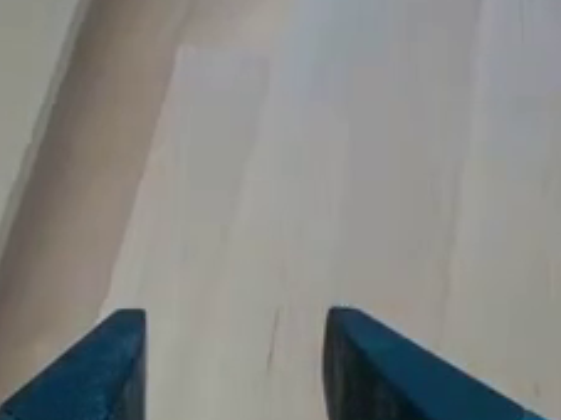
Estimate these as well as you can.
point column 127, row 374 depth estimate = 8 cm
camera proximity point column 557, row 18 vs point column 164, row 354 = point column 164, row 354
distance from point column 379, row 43 to point column 557, row 18 = 8 cm
point column 154, row 403 camera range = 32 cm
